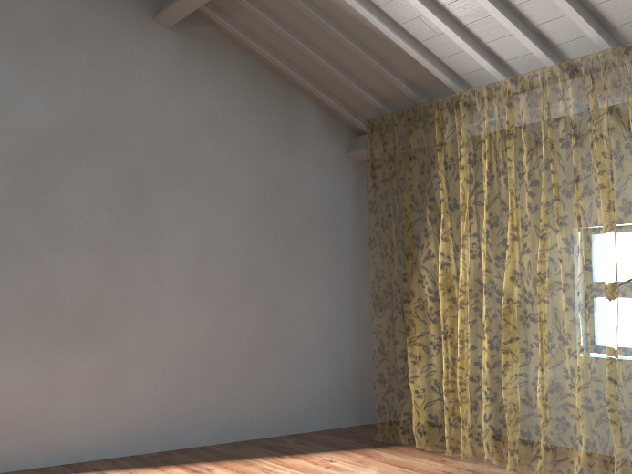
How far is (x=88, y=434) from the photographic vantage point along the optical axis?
576 centimetres

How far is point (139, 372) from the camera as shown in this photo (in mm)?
5984

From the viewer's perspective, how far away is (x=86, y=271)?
19.1ft

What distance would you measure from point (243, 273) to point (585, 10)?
3.27 metres

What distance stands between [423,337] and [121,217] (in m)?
11.3

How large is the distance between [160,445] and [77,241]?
5.31ft

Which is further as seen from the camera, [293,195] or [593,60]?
[593,60]

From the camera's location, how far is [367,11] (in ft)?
17.6

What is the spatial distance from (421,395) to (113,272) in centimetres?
1901

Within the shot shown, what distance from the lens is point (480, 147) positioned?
50.9ft

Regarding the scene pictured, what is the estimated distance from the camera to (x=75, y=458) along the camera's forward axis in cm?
570

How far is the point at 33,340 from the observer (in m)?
5.59

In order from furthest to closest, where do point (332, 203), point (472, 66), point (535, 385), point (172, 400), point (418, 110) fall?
point (418, 110) > point (535, 385) > point (332, 203) > point (172, 400) > point (472, 66)

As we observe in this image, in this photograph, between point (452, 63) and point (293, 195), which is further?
point (293, 195)

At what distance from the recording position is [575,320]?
13395mm

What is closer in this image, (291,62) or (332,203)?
(291,62)

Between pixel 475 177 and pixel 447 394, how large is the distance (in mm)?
9855

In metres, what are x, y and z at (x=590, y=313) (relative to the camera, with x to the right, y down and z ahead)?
(4.56, 1.27, 13.27)

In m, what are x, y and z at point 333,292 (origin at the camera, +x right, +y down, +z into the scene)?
(0.15, 0.47, 6.96)

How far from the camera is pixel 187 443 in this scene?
20.2ft

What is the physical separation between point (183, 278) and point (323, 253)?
1.30 m

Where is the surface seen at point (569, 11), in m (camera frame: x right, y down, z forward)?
(1.46, -1.30, 4.60)

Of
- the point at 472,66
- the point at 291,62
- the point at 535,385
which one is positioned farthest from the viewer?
the point at 535,385
